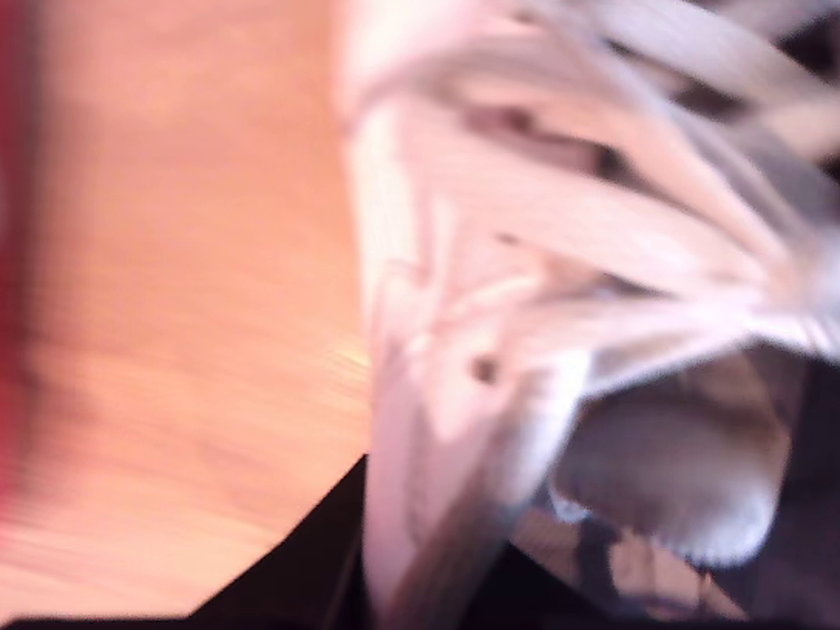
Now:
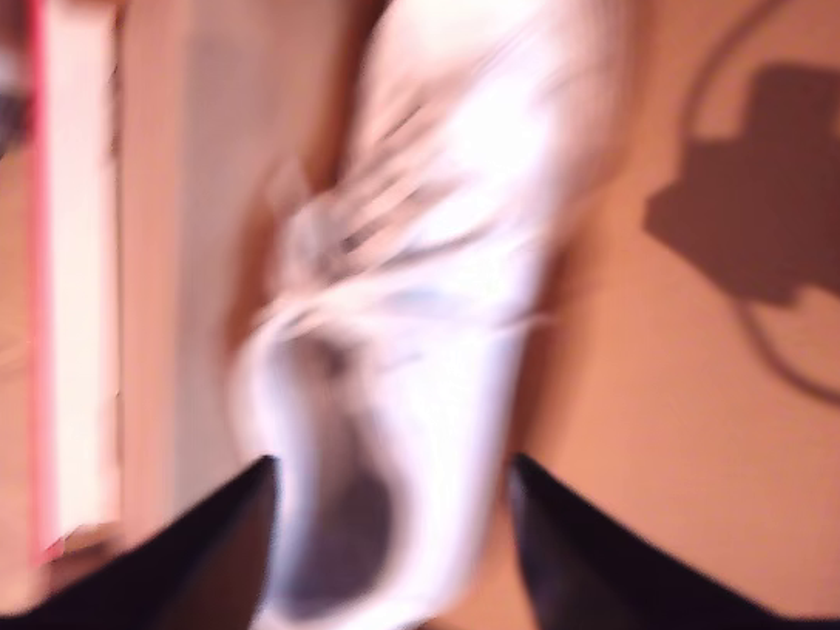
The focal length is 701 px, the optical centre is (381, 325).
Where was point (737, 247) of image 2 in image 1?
out of view
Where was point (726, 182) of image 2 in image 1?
out of view
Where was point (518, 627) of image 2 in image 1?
out of view
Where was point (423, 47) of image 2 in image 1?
out of view
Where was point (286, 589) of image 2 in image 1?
out of view
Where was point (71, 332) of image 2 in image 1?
out of view
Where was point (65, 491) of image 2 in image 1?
out of view
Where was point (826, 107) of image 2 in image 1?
out of view
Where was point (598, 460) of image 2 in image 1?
out of view
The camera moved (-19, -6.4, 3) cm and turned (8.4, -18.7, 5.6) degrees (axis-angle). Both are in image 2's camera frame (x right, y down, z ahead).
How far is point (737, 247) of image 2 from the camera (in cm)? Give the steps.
Same point in image 1: out of view, so can't triangulate
Estimated depth ≈ 23.7 cm
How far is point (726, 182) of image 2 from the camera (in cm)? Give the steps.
Same point in image 1: out of view, so can't triangulate
Estimated depth ≈ 23.8 cm
